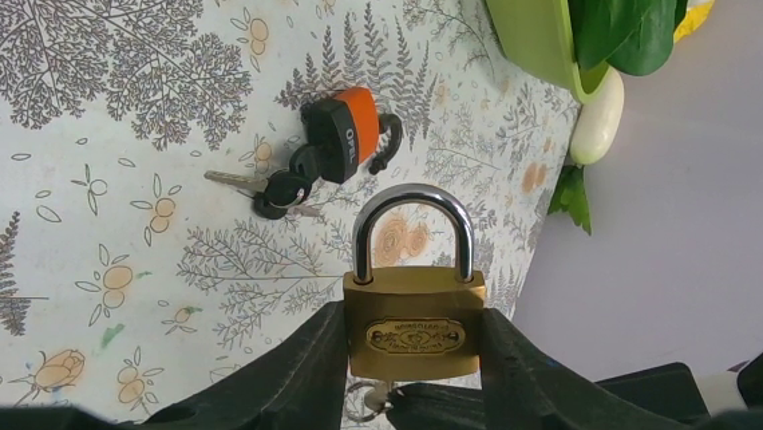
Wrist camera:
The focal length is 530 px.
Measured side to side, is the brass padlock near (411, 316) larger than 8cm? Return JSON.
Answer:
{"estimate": false}
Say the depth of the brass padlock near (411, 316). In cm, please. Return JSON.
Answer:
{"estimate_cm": 13.7}
